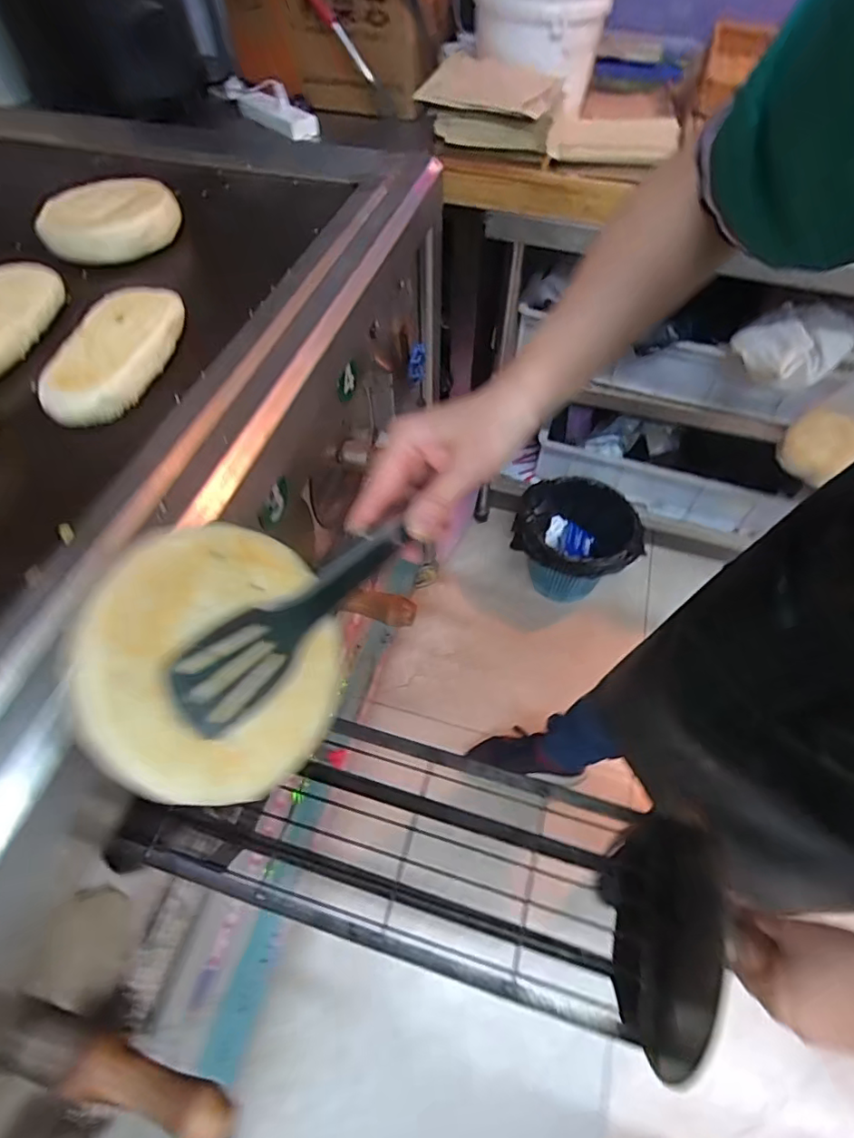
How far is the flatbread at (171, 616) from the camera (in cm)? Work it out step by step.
Edges: (205, 525), (205, 806)
Physical span ≈ 12.4 cm
Apparent span = 806 - 525 = 281 px
Focal length ≈ 550 px
Depth = focal length * physical span / apparent span = 550 * 12.4 / 281 = 24.3 cm
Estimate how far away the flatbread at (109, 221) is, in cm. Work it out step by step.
Edges: (34, 230), (182, 214)
Physical span ≈ 14.7 cm
Apparent span = sqrt((182 - 34)^2 + (230 - 214)^2) = 149 px
Depth = focal length * physical span / apparent span = 550 * 14.7 / 149 = 54.3 cm
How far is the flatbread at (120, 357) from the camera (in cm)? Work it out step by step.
Edges: (167, 289), (59, 424)
Physical span ≈ 13.4 cm
Apparent span = sqrt((167 - 59)^2 + (424 - 289)^2) = 173 px
Depth = focal length * physical span / apparent span = 550 * 13.4 / 173 = 42.6 cm
